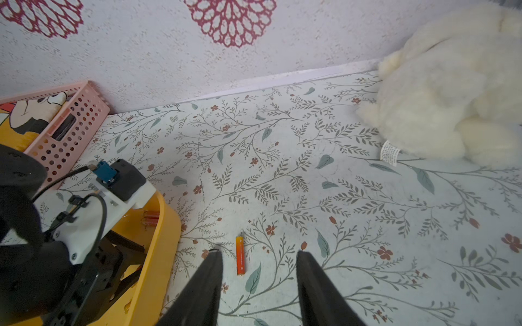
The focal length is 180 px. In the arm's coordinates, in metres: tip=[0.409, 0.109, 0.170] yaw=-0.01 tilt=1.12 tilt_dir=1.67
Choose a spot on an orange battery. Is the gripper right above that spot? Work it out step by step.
Orange battery: pixel (240, 248)
Going straight down, the gripper lands at: (288, 287)
Error right in the picture ≈ -0.060 m
Error up in the picture ≈ 0.041 m
Picture right, in the arm's axes = (cos(yaw), sin(yaw)) = (cos(-0.01), sin(-0.01)) = (1.000, -0.010)
Picture up, in the arm's axes = (-sin(yaw), cos(yaw)) = (0.010, 1.000)
Move = error right × picture right + error up × picture up = -0.060 × (1.000, -0.010) + 0.041 × (0.010, 1.000) = (-0.060, 0.042) m
New position = tip + move = (0.409, 0.109) + (-0.060, 0.042) = (0.349, 0.151) m
Distance to move = √((-0.060)² + 0.042²) = 0.073 m
Lined up (within 0.02 m)? 0.073 ≥ 0.02, so no
